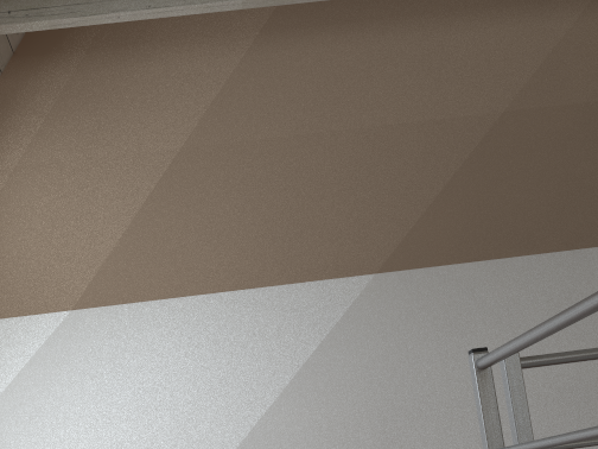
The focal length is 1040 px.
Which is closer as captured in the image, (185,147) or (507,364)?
(507,364)

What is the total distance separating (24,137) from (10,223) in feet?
0.92

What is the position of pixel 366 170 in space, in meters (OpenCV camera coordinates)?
(0.21, -0.16, 3.35)

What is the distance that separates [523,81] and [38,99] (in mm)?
1473

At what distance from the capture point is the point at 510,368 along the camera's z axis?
79.9 inches

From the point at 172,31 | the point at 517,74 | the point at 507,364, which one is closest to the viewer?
the point at 507,364

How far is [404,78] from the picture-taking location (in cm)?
327

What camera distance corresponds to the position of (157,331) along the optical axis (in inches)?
132

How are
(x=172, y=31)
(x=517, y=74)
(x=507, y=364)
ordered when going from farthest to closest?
1. (x=517, y=74)
2. (x=172, y=31)
3. (x=507, y=364)

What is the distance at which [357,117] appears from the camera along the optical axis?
328cm

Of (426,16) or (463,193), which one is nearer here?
(426,16)

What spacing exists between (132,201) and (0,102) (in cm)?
49

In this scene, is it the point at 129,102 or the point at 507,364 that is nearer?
the point at 507,364

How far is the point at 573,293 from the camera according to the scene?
3.53 meters

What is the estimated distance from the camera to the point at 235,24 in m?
3.13

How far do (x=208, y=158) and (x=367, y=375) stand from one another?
34.1 inches

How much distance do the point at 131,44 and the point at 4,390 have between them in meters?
1.15

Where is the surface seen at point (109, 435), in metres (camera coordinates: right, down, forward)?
(-0.60, 0.67, 3.25)

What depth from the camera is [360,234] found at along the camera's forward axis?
3.42 metres

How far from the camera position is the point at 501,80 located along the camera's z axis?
3318 mm

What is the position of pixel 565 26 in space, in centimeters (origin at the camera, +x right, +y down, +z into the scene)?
(80, -58, 329)

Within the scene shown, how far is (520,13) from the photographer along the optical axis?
3.26 m

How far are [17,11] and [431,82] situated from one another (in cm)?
126
